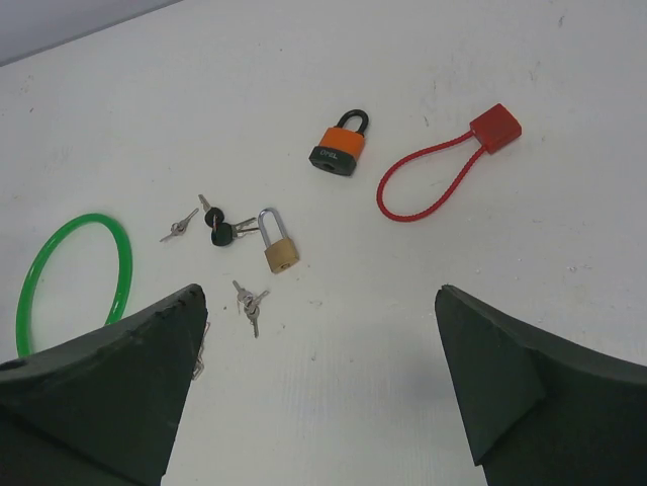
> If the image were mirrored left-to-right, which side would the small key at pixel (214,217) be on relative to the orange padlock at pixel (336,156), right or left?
Right.
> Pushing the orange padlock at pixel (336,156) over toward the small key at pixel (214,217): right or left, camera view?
Left.
